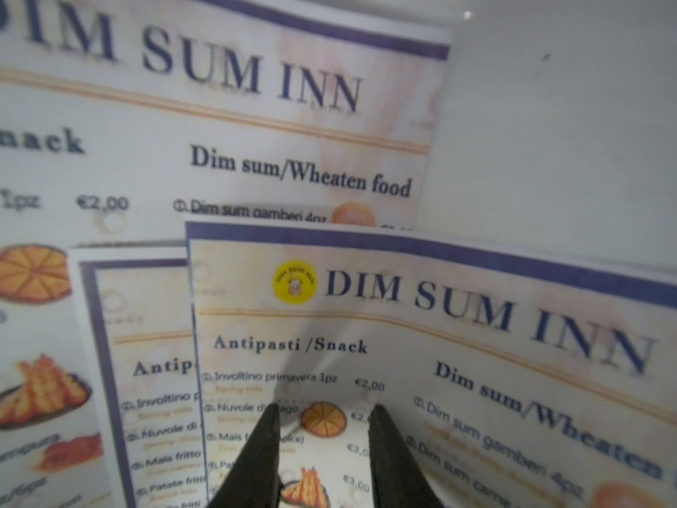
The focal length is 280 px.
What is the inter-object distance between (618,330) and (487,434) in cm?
3.9

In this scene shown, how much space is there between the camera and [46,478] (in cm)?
7.5

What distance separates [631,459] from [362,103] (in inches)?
3.91

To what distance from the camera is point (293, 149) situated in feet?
0.23

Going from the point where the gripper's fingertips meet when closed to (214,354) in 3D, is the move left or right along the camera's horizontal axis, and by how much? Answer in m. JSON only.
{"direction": "left", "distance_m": 0.036}

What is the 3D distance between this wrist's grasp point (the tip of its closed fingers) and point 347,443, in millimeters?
11

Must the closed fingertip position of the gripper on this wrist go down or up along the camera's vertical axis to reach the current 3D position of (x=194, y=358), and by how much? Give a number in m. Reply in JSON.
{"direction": "up", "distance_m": 0.023}

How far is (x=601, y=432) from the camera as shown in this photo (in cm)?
6.7

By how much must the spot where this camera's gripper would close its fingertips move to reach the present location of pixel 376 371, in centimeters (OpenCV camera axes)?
(1.3, -1.6, -0.4)

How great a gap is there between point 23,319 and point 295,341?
0.216ft

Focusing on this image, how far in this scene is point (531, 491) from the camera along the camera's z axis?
2.96 inches

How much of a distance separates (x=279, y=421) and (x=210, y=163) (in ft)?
0.26

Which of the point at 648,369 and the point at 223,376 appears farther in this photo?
the point at 223,376

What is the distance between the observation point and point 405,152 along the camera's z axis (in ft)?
0.25

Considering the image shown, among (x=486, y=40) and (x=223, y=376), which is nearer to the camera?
(x=486, y=40)

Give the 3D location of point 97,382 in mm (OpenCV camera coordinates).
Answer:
(-65, 32, 75)

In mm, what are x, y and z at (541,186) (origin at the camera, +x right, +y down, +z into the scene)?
(46, -14, 66)

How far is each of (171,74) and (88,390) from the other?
0.08 meters

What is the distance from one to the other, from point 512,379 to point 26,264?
0.392 feet

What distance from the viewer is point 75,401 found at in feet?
0.24

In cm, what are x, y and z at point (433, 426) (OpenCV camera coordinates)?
(2.8, 4.8, 8.5)

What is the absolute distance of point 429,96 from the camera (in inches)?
2.80

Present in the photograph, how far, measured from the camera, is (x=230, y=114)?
65 mm

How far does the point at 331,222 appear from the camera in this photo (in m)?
0.08

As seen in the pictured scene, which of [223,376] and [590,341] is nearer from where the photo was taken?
[590,341]
